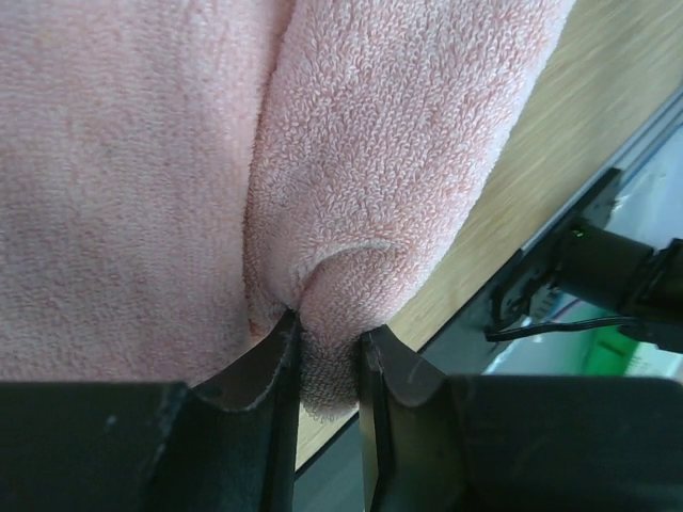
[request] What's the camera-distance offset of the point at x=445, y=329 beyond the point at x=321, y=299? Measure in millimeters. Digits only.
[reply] 178
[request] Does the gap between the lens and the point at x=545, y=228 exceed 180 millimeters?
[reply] Yes
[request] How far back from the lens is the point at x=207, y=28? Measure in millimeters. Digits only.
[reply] 102
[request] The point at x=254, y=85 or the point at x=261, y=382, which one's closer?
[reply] point at x=261, y=382
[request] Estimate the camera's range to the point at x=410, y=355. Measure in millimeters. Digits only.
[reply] 94
